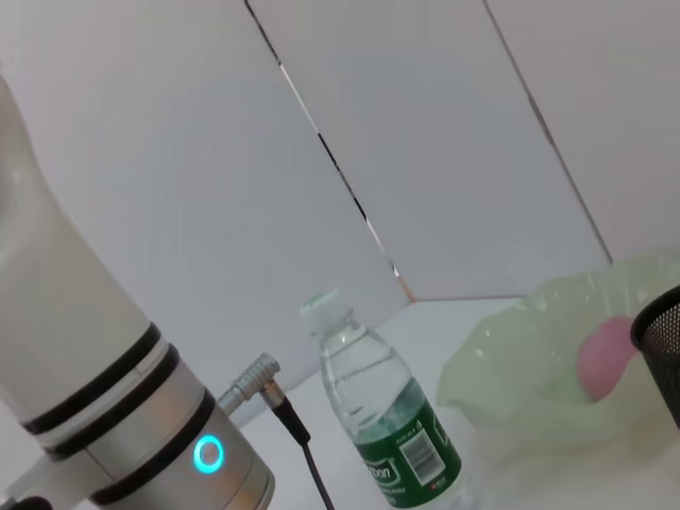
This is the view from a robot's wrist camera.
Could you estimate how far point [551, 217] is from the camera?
65.0 centimeters
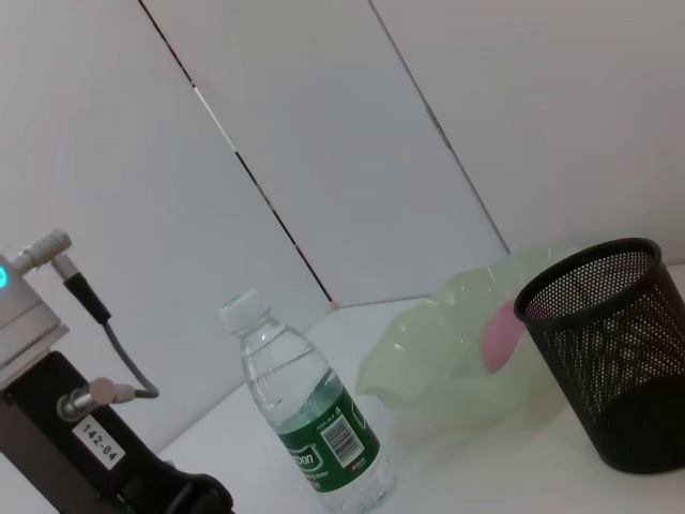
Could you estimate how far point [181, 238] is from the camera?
90.9 centimeters
